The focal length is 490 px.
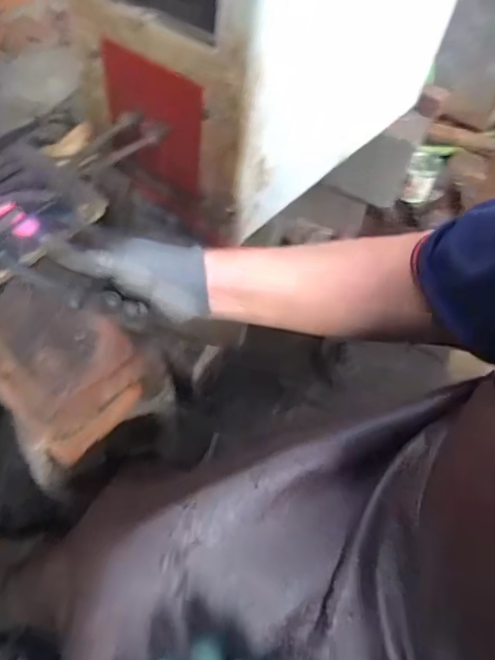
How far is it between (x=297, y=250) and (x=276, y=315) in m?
0.06

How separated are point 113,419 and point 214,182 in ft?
1.01

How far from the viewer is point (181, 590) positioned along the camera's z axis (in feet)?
1.30

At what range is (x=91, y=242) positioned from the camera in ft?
1.73

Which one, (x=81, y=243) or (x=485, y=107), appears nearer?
(x=81, y=243)

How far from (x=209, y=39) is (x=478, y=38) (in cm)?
125.4

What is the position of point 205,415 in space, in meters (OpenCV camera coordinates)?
(-0.087, 0.153, 0.983)

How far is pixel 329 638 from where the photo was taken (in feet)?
1.35

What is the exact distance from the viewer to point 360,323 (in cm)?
42.7

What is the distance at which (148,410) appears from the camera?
607 millimetres

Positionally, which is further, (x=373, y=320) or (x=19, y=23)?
(x=19, y=23)

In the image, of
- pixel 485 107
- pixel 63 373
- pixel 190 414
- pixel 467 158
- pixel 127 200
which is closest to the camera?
pixel 63 373

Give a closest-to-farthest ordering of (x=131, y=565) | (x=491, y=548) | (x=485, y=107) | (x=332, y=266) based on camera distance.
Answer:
(x=491, y=548), (x=131, y=565), (x=332, y=266), (x=485, y=107)

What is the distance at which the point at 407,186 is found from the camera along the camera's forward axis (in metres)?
1.28

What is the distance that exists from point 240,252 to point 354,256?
97 mm

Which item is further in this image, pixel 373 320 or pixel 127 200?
pixel 127 200

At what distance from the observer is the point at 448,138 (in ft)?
4.79

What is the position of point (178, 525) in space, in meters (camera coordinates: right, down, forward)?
(-0.056, 0.142, 0.405)

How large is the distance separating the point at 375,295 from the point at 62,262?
0.33 meters

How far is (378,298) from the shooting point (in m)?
0.42

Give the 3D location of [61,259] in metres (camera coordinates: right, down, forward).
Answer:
(-0.206, -0.078, 0.512)

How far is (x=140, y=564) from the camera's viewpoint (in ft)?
1.27

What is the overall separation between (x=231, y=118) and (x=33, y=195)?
0.795 feet
